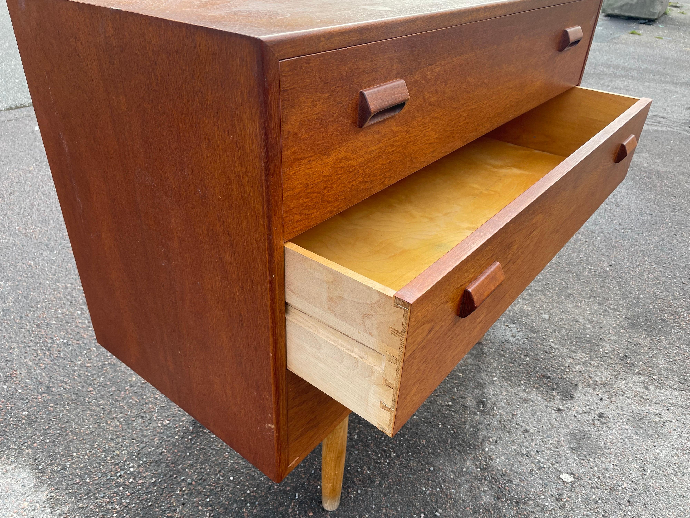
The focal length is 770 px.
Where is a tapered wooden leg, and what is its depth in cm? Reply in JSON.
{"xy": [333, 466], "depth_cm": 135.5}
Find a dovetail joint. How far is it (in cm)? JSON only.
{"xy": [396, 360], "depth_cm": 93.7}
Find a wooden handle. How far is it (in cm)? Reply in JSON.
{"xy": [481, 289], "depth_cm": 103.0}
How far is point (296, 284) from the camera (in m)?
1.001
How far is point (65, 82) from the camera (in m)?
1.103
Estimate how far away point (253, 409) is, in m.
1.136
